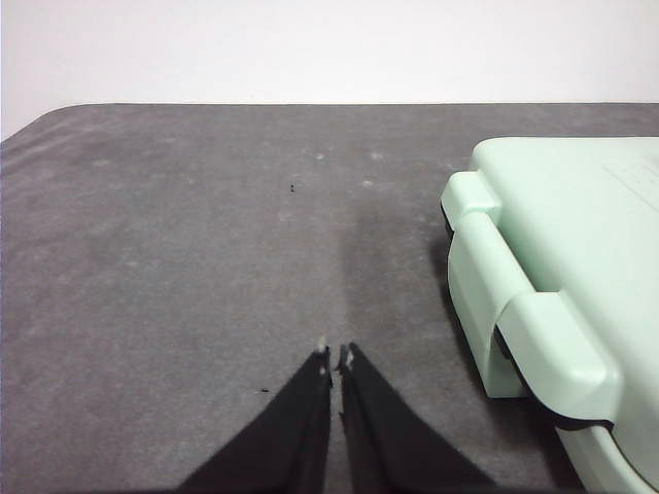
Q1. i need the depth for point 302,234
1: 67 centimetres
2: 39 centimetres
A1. 2

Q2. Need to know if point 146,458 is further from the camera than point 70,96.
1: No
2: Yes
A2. 1

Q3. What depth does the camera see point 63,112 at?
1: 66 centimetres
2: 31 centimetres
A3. 1

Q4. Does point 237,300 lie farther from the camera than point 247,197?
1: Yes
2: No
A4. 2

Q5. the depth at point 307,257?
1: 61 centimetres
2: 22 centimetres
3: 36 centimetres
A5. 3

